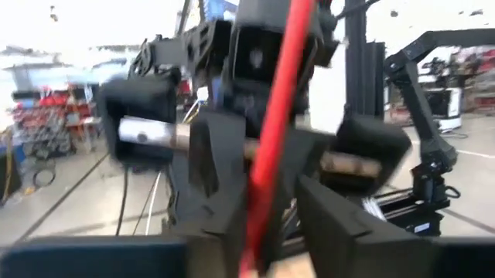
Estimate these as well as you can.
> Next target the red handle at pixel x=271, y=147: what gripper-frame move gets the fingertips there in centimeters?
0.2 centimeters left, 1.9 centimeters up, 0.4 centimeters back
